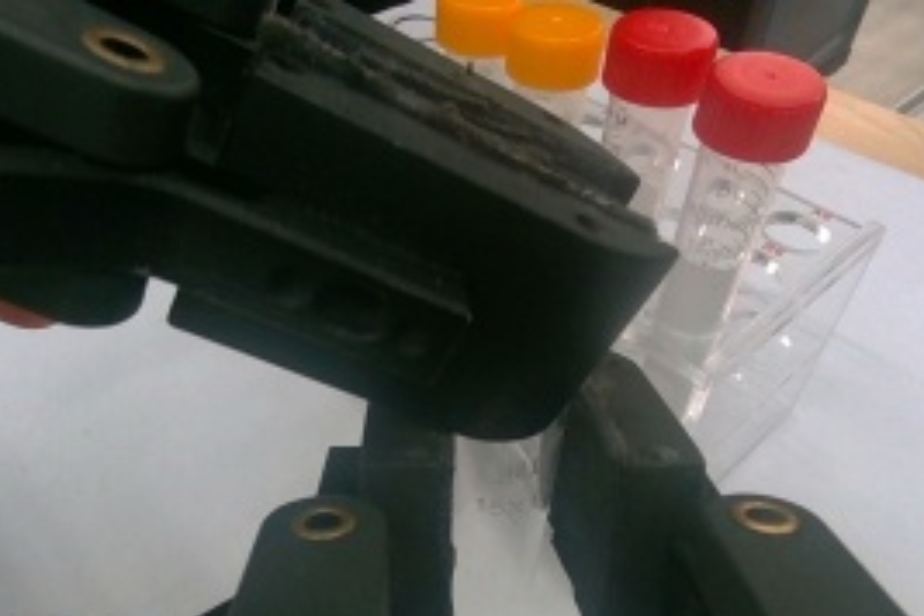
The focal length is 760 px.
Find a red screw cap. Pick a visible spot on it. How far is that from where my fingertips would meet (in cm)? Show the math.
Where the fingertips would meet: pixel (505, 458), depth ≈ 11.2 cm
Red screw cap: pixel (766, 95), depth ≈ 12.7 cm
Forward = object depth - fingertip depth = 12.7 - 11.2 = 1.5 cm
Right of the fingertips ≈ 4.6 cm
Down from the fingertips ≈ -6.1 cm
Total distance = √(forward² + right² + down²) = √(1.5² + 4.6² + (-6.1)²) = 7.8 cm
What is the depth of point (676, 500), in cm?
7.7
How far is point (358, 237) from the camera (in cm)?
7.0
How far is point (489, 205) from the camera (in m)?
0.07
